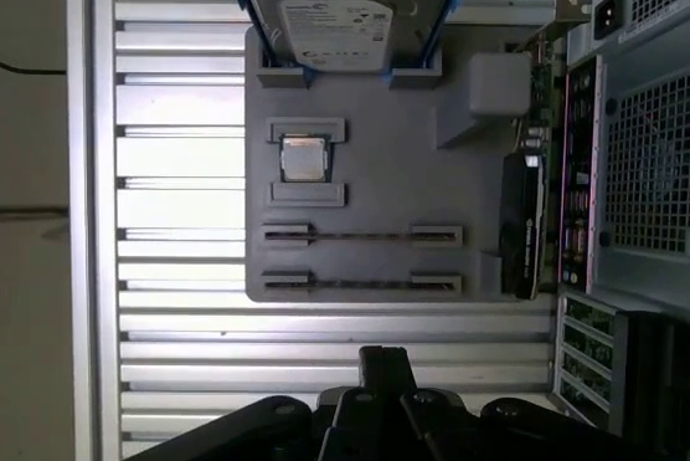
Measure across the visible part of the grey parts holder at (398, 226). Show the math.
Physical size ≈ 16.6 cm
Edges: (386, 78), (386, 301)
Size in pixels = 301 - 78 = 223 px
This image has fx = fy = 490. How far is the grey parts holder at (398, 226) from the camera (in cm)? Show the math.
Depth = focal length × physical size / size in pixels = 490 × 16.6 / 223 = 36.5 cm
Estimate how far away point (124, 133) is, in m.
0.374
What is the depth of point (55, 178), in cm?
116.1
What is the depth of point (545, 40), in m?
0.284
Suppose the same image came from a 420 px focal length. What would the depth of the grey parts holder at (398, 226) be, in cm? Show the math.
Depth = focal length × physical size / size in pixels = 420 × 16.6 / 223 = 31.3 cm
